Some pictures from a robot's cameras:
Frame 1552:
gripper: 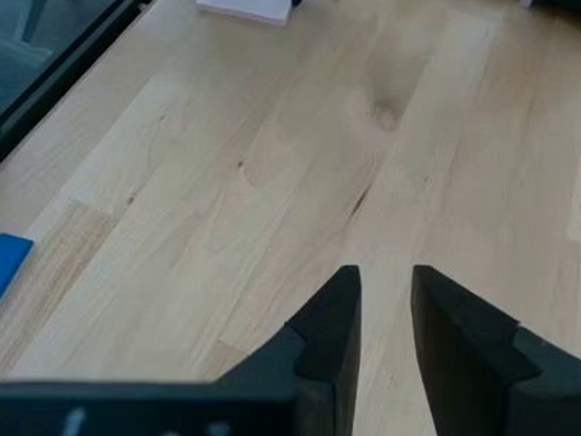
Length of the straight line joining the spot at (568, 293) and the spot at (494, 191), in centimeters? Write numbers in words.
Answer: Nine centimetres.
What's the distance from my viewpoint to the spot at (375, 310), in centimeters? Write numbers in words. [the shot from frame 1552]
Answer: Twenty-nine centimetres.
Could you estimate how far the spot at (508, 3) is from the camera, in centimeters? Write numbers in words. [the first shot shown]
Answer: Forty-two centimetres.
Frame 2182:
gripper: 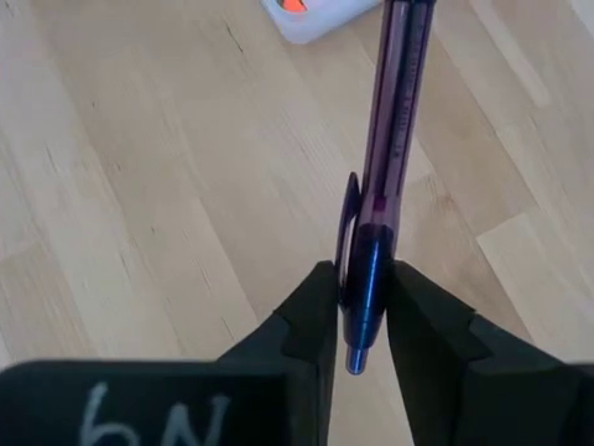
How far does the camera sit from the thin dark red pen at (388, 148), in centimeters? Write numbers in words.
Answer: Nine centimetres.
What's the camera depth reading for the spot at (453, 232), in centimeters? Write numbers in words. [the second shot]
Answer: Twenty-four centimetres.
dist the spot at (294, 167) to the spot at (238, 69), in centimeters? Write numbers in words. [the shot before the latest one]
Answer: Ten centimetres.
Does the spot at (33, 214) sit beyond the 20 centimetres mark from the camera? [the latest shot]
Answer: Yes.
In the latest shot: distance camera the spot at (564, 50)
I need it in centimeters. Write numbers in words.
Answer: Twenty-six centimetres.
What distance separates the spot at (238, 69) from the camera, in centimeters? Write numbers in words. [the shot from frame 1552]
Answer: Thirty-seven centimetres.
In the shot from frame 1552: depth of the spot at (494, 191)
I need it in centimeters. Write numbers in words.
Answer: Thirty-three centimetres.
